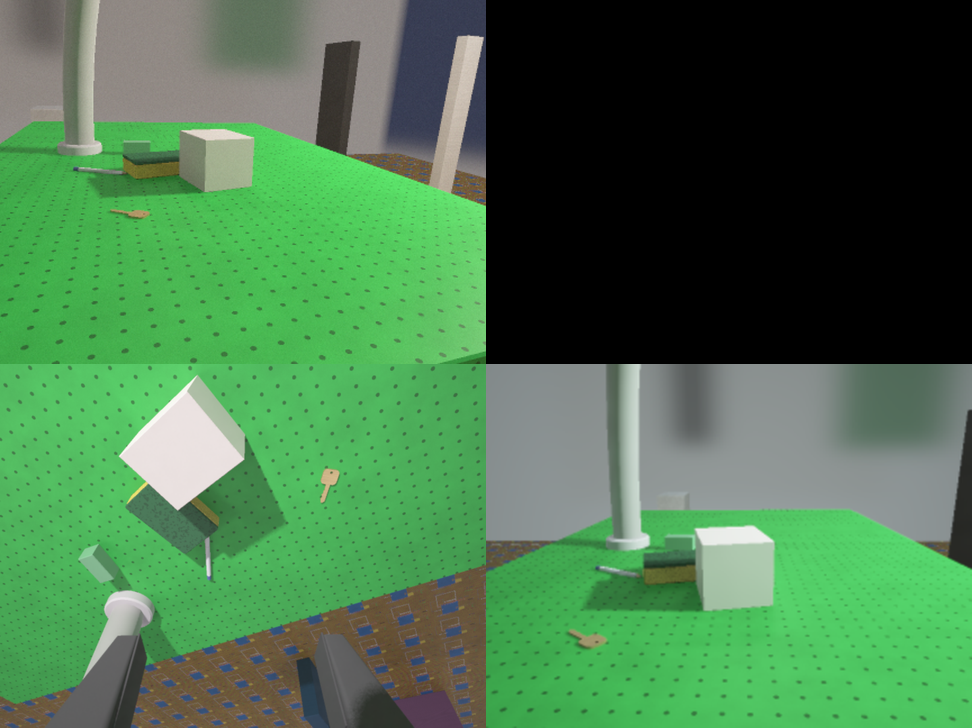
Query: I need to know which of the sponge at (172, 521) and the pen at (208, 558) is farther from the camera.
(A) the sponge
(B) the pen
Result: B
Query: Which sits in front relative to the camera, the box at (186, 445) or the key at (328, 480)?
(A) the key
(B) the box
Result: B
Query: Give me the depth of the spot at (86, 510).
(A) 2319 millimetres
(B) 220 millimetres
(C) 482 millimetres
(D) 1057 millimetres
Result: C
Query: Which one is closer up, the spot at (240, 676) or the spot at (376, 544)?
(A) the spot at (240, 676)
(B) the spot at (376, 544)
Result: B
Query: Checking: how far is the block at (98, 563) from the sponge at (172, 521)?
(A) 85 millimetres
(B) 157 millimetres
Result: B
Query: Work out how far the box at (186, 445) is from the pen at (208, 558).
(A) 384 millimetres
(B) 635 millimetres
(C) 141 millimetres
(D) 232 millimetres
Result: D
Query: Find out if the block at (98, 563) is farther than 360 millimetres from the camera
(A) Yes
(B) No
Result: A
Query: Straight-line distance, the spot at (72, 534) to the key at (328, 480)?
(A) 642 millimetres
(B) 407 millimetres
(C) 1013 millimetres
Result: B
